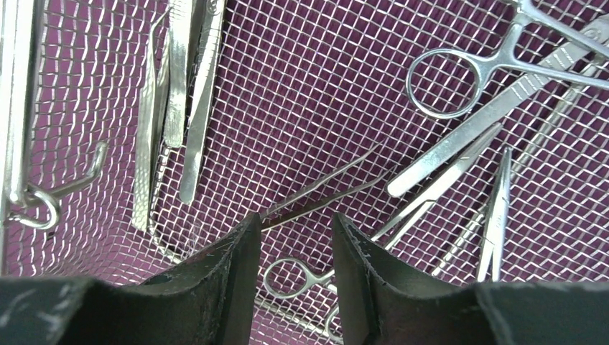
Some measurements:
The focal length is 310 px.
The tweezers at (202, 121) on the left side of the tool? True or false? True.
Estimate how far from the lens the tweezers at (202, 121) is. Use a full sentence. The depth of the tweezers at (202, 121) is 0.151 meters.
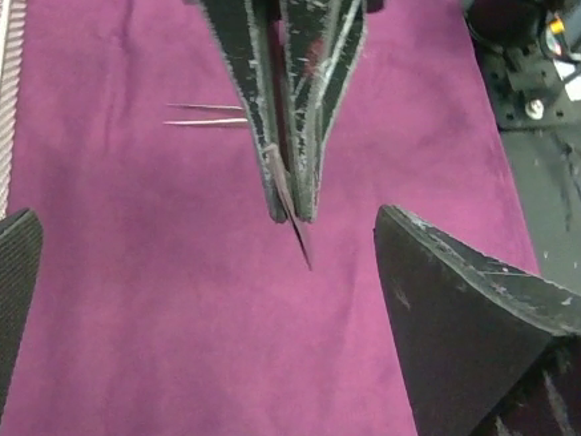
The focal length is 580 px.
Estimate how far from the lens the cloth at (208, 352) is. Use a full sentence. The depth of the cloth at (208, 352) is 0.360 meters.
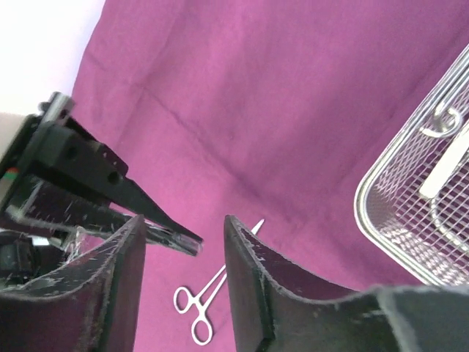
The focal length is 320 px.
Estimate how far from the lens the cloth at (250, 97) is. Use a full sentence. The depth of the cloth is 0.338 meters.
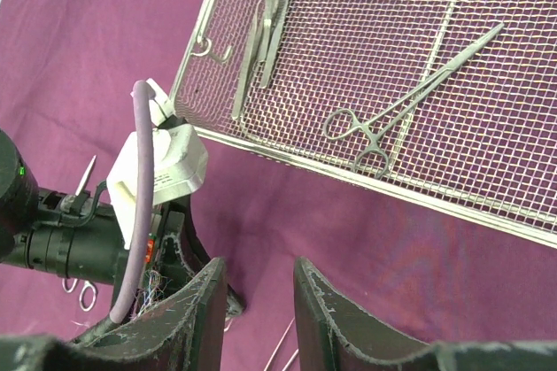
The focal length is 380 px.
Estimate how far from the lens the cloth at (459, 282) is. Use a full sentence. The depth of the cloth is 0.252 meters.
